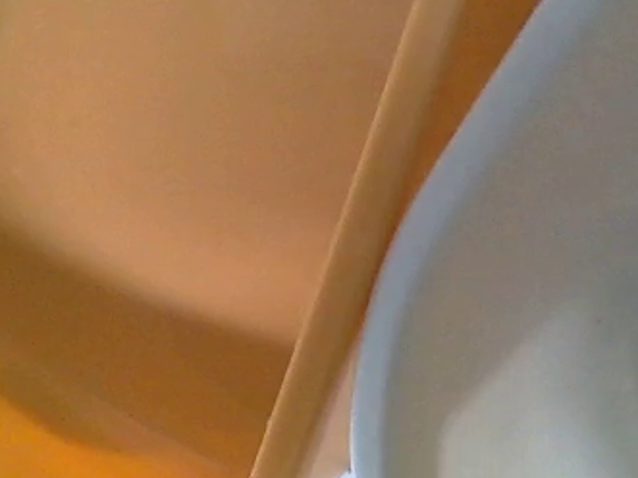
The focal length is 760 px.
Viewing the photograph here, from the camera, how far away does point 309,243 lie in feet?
0.507

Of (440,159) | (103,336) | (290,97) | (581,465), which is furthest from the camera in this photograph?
(103,336)

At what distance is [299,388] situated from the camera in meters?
0.086

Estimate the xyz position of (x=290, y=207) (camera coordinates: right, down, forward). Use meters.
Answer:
(-0.006, -0.007, 0.157)

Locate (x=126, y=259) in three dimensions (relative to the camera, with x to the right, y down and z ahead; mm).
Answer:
(-45, 5, 177)

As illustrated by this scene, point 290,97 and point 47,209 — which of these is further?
point 47,209

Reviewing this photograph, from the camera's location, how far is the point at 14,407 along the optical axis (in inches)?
6.98

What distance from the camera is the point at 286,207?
0.516ft

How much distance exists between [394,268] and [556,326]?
0.054 meters

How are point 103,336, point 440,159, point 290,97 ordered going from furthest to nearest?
point 103,336 → point 290,97 → point 440,159

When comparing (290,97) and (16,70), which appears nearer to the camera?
(290,97)

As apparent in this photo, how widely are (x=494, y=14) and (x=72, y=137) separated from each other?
0.125 meters

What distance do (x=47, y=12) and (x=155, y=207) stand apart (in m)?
0.061

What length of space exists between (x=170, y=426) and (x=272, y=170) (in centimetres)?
6.3

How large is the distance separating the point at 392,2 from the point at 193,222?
6.4 centimetres

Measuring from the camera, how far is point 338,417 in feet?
0.290

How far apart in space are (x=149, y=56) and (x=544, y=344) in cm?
10.9

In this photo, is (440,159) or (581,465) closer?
(440,159)

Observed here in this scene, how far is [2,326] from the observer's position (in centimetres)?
19.3

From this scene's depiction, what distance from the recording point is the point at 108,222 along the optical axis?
179 millimetres

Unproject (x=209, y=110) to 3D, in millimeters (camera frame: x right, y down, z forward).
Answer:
(-24, -28, 167)

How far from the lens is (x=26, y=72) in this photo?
0.192 m

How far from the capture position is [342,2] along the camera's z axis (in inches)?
5.97
